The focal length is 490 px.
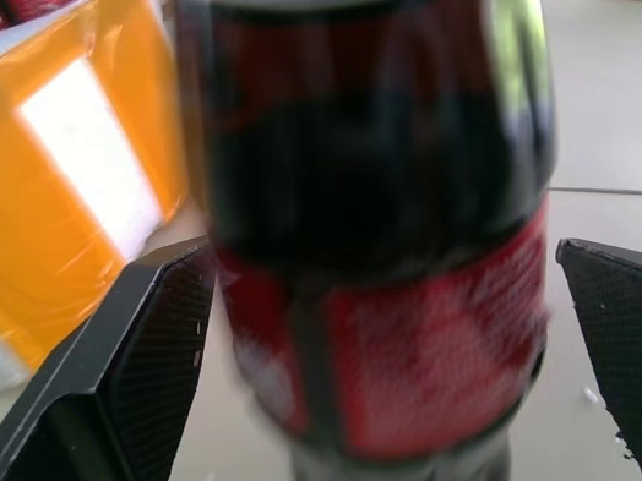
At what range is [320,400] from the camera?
7.1 cm

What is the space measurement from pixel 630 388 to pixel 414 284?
43mm

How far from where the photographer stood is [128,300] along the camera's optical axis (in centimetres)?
6.7

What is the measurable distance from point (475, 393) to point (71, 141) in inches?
6.37

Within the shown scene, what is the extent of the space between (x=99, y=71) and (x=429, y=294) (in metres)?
0.172

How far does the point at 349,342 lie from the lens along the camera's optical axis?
64 mm

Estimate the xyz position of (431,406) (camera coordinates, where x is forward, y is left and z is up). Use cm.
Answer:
(7.1, -1.6, -2.4)

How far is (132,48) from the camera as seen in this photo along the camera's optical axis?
7.84 inches

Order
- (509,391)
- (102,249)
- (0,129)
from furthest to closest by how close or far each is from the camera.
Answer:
(102,249)
(0,129)
(509,391)

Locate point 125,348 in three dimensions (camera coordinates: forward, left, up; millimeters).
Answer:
(61, 25, -14)

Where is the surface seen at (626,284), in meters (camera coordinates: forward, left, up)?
(0.077, -0.049, -0.007)

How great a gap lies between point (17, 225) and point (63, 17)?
0.076 metres

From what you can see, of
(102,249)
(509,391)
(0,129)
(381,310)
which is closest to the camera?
(381,310)

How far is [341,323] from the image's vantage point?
64 millimetres

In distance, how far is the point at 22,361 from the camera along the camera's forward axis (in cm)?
16.3

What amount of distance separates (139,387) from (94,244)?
140 millimetres

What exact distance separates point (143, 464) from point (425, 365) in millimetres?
40

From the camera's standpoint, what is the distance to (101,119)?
7.32 inches

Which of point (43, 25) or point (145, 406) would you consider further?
point (43, 25)

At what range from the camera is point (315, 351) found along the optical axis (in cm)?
6.7

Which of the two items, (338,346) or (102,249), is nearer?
(338,346)

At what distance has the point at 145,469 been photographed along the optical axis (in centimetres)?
6.5

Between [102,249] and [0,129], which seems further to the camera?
[102,249]
